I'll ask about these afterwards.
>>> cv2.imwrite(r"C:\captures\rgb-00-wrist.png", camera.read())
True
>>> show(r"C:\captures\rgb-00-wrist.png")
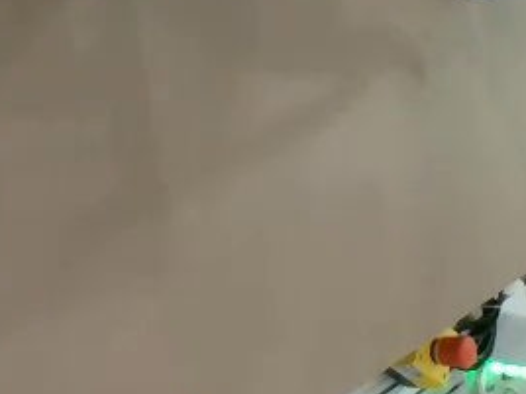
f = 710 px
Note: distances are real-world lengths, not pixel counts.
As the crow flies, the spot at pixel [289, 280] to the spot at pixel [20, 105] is 23.7cm.
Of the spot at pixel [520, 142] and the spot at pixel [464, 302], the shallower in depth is the spot at pixel [464, 302].
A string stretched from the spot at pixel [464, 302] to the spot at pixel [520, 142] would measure 23.6cm.
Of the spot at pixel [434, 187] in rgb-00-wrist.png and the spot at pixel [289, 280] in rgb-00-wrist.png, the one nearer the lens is the spot at pixel [289, 280] in rgb-00-wrist.png.
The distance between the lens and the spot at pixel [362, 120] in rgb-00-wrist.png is 59.6cm.
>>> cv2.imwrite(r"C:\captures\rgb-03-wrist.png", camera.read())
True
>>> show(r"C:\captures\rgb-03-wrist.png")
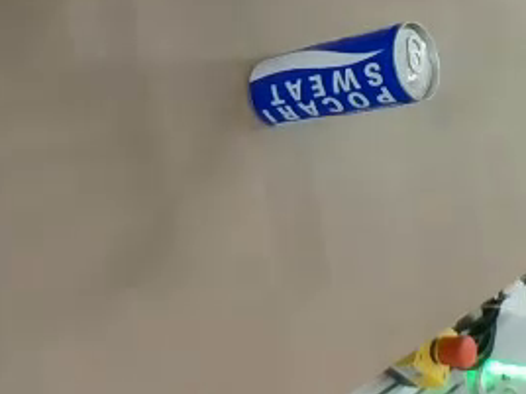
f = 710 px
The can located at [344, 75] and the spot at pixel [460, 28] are 34.3cm apart.
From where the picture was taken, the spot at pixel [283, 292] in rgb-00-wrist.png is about 51.8cm away.
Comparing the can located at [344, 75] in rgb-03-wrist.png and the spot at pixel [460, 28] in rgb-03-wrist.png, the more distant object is the spot at pixel [460, 28] in rgb-03-wrist.png.
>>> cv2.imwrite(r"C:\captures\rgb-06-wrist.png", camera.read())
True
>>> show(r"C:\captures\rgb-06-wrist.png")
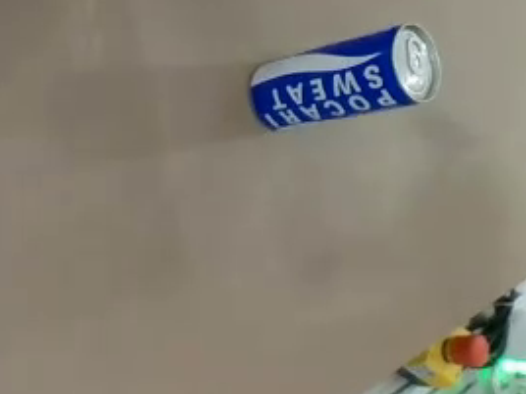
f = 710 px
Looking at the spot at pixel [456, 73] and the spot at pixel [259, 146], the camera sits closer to the spot at pixel [259, 146].
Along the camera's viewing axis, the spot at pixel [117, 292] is 42.2cm out.
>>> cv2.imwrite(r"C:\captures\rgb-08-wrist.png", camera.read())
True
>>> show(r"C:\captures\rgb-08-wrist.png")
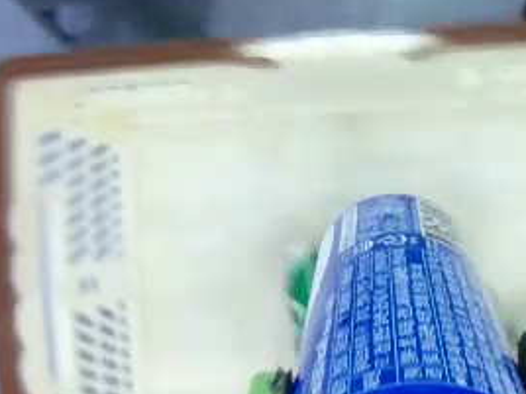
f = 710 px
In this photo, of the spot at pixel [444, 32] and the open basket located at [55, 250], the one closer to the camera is the spot at pixel [444, 32].
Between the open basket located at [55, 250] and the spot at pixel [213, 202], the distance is 15.4cm.
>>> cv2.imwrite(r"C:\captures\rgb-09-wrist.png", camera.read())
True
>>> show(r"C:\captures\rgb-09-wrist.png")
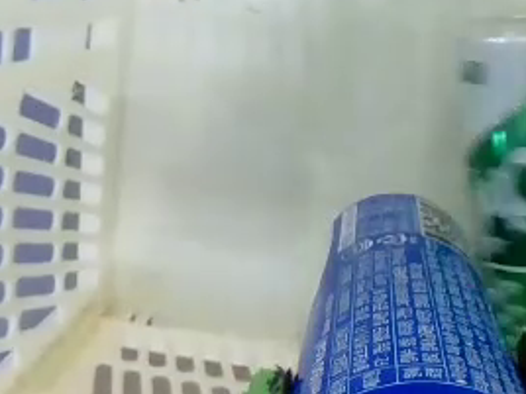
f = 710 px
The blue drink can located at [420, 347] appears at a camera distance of 11.7cm.
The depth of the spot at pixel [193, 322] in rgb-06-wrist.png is 46.0cm.
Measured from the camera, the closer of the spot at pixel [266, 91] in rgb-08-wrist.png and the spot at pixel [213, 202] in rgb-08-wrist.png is the spot at pixel [266, 91] in rgb-08-wrist.png.
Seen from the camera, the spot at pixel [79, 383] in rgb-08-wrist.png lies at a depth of 44.1cm.
